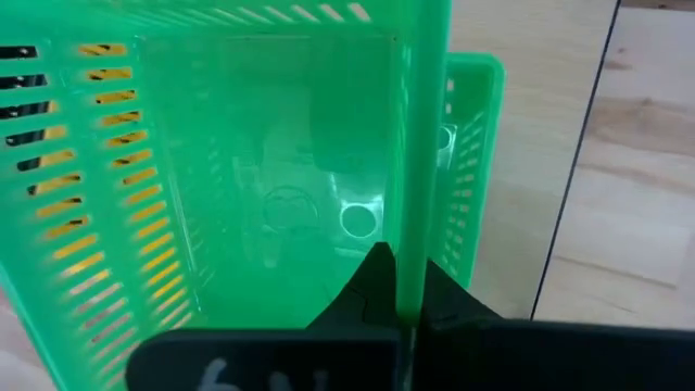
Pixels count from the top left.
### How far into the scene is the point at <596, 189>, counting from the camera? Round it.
22 centimeters or so.

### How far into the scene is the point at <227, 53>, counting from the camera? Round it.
17 centimeters or so.

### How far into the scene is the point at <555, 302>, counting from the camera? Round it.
23 centimeters or so.

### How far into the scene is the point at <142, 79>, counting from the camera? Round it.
18 centimeters or so.

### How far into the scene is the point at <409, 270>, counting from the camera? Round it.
7 centimeters or so.

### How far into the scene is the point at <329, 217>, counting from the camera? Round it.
18 centimeters or so.

